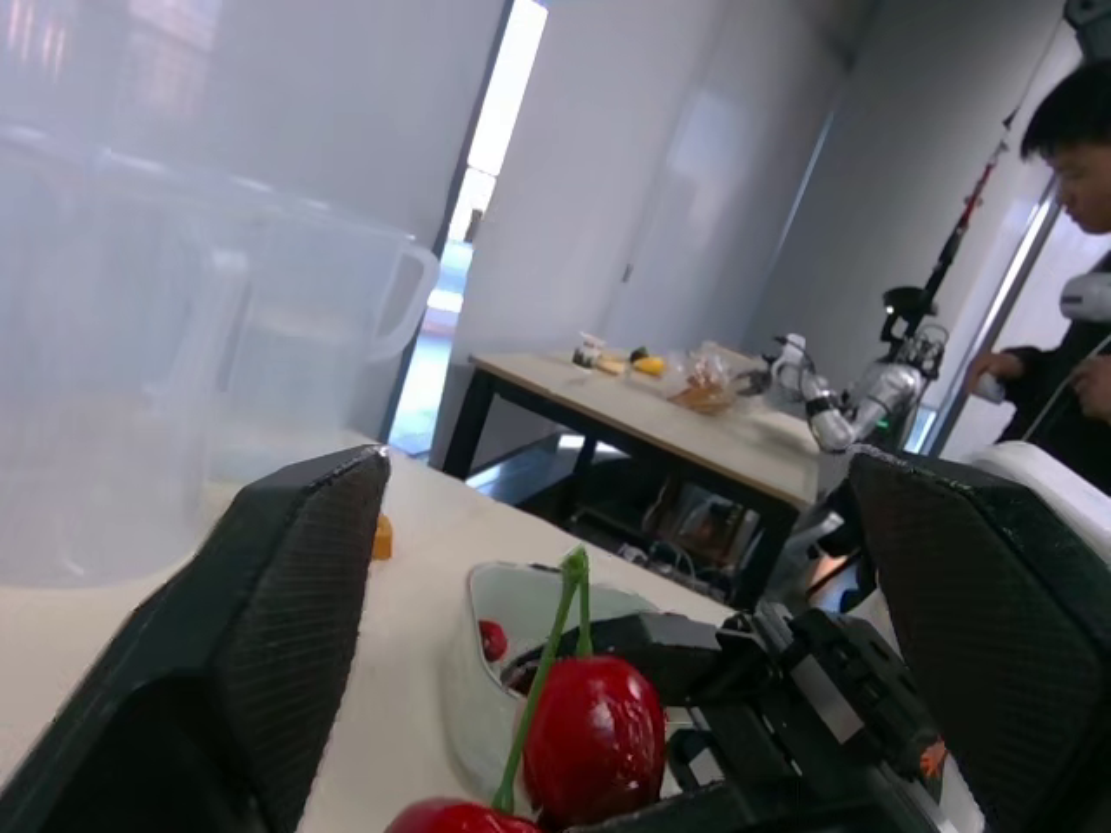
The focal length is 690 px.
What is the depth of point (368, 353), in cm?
67.6
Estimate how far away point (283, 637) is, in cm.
6.7
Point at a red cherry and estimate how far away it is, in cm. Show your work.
Position in the image: (596, 747)
Edges: (526, 742), (663, 742)
Size in the image = 663 - 526 = 137 px
True size ~ 2.4 cm
Distance from the camera = focal length * true size / size in the image = 690 * 2.4 / 137 = 12.1 cm
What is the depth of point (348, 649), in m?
0.09
